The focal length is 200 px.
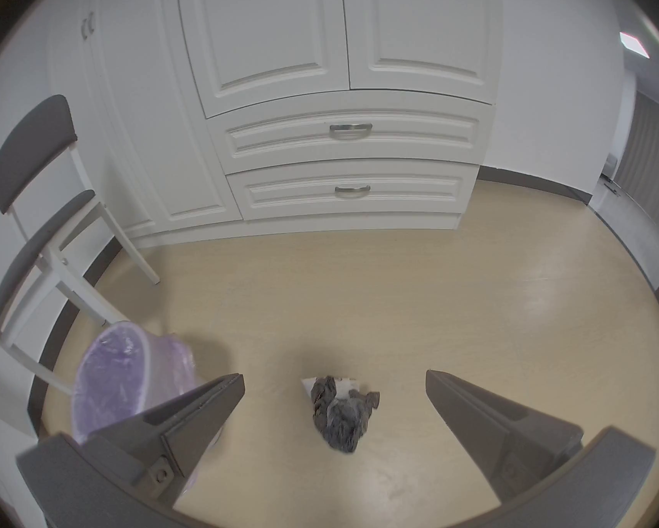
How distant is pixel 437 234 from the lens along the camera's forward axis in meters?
0.68

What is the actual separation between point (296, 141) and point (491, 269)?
706 mm

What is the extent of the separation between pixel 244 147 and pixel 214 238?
1.457 feet

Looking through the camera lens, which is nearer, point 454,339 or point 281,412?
point 281,412

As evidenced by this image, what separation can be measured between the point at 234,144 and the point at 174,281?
20.92 inches

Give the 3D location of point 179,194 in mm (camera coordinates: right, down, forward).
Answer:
(-558, -266, 621)

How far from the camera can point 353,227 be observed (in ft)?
2.36

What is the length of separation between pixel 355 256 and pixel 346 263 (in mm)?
43

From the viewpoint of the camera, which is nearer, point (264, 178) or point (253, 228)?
point (264, 178)

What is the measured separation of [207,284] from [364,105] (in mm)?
708

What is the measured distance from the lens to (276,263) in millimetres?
648

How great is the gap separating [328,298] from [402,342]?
8.55 inches

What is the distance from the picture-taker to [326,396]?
0.719ft

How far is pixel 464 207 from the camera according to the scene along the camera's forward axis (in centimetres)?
59.9

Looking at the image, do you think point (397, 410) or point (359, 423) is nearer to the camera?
point (359, 423)

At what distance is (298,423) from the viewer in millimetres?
318

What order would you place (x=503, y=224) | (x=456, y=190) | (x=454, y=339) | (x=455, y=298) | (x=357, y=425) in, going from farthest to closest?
(x=503, y=224) → (x=456, y=190) → (x=455, y=298) → (x=454, y=339) → (x=357, y=425)

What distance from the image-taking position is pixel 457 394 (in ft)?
0.20

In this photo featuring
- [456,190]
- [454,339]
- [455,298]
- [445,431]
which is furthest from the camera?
[456,190]

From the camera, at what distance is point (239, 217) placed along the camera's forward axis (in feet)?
2.31

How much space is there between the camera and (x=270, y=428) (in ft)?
1.02

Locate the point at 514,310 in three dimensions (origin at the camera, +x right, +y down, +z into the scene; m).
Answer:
(0.522, 0.122, 0.425)

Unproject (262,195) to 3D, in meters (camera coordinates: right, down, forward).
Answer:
(-0.222, -0.228, 0.635)
